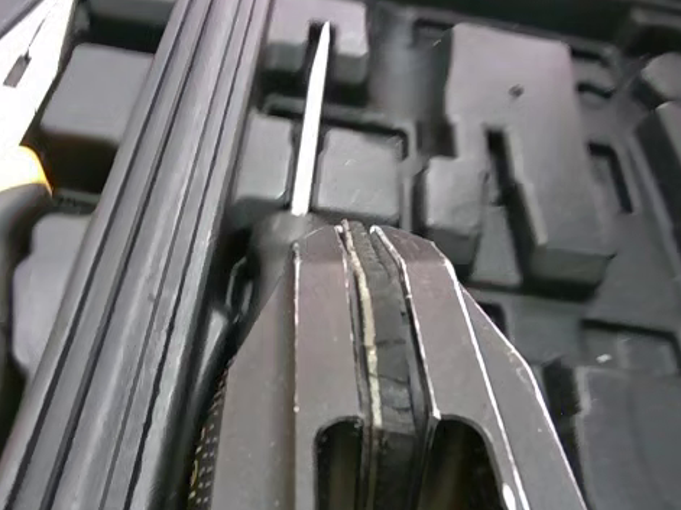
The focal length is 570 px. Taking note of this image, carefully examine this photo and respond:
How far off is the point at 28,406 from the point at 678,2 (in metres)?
0.241

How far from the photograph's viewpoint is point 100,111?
148mm

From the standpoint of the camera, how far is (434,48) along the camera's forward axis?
20.7 cm

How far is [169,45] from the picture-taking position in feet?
0.512

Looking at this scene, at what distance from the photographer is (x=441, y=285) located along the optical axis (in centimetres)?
7.2

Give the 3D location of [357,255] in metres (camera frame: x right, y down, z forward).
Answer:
(0.002, 0.000, 0.078)

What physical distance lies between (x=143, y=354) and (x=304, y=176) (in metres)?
0.062

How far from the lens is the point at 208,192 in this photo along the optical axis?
0.433 ft

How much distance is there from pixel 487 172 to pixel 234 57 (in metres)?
0.077

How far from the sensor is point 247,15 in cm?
16.9

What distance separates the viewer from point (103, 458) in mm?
92

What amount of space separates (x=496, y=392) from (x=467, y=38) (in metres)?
0.162

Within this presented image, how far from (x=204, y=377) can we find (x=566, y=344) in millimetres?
88

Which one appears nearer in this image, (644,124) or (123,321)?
(123,321)

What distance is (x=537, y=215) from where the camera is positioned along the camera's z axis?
0.152 metres

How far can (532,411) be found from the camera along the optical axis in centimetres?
6.0

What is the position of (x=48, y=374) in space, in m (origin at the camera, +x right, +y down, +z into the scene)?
(-0.052, 0.021, 0.099)

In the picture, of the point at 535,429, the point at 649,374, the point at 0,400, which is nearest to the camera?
the point at 535,429

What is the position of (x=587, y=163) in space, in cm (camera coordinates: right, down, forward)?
(7.3, -2.7, 17.0)

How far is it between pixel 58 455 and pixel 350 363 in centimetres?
6.1

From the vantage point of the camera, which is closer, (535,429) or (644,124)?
(535,429)

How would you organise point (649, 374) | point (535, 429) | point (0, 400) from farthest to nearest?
point (649, 374) → point (0, 400) → point (535, 429)

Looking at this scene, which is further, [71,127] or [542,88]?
[542,88]
